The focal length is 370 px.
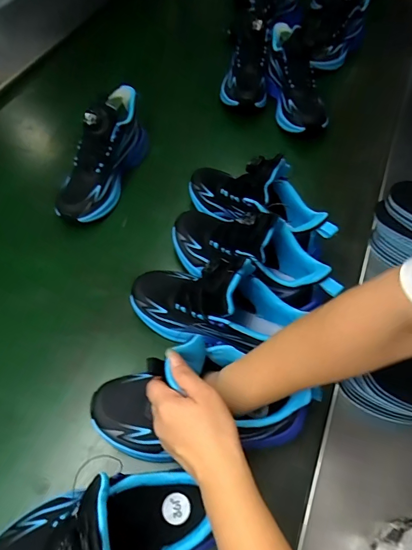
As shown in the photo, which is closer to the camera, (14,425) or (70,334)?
(14,425)

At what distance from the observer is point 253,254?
46.1cm

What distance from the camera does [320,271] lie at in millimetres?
448

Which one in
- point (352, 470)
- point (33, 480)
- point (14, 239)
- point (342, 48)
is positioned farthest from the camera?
point (342, 48)

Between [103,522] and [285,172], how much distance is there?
46.2 cm

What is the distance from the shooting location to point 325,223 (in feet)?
1.574

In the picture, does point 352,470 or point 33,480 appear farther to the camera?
point 352,470

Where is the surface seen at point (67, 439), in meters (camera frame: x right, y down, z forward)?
(-0.165, 0.195, 0.445)

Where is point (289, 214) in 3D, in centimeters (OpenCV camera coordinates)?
(12.8, -9.3, 57.7)

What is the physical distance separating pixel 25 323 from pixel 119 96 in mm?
415

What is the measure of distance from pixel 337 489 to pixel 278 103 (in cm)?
69.4

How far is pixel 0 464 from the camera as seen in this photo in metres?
0.430

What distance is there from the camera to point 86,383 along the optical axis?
47.8 cm

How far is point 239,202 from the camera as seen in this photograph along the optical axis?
0.534 meters

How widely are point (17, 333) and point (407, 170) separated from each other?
1.237m

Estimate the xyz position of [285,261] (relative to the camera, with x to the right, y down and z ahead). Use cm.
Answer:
(11.1, -1.9, 52.0)

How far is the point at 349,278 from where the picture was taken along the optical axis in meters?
0.636

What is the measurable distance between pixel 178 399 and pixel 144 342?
0.635ft

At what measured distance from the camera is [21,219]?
647 millimetres

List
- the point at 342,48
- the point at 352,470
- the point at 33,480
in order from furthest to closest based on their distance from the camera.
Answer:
the point at 342,48 > the point at 352,470 > the point at 33,480

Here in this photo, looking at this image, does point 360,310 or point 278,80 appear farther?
point 278,80

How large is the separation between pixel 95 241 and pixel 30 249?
4.02 inches

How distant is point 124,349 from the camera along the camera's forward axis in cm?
50.2
